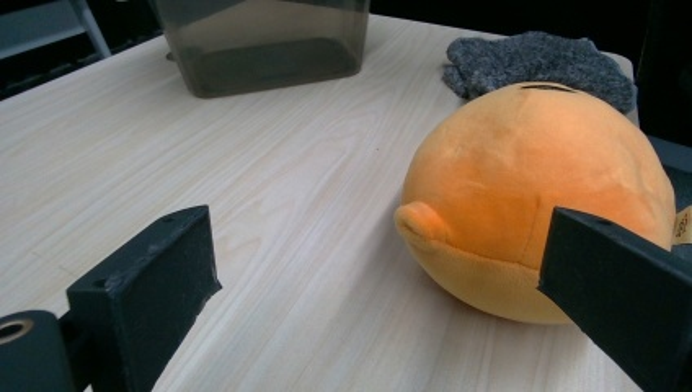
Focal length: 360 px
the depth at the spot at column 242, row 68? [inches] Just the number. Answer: 14.2
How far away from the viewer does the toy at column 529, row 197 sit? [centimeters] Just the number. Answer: 14.1
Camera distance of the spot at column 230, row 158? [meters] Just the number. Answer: 0.303
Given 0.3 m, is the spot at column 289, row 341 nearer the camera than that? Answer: Yes
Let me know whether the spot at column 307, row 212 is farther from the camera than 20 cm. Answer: Yes
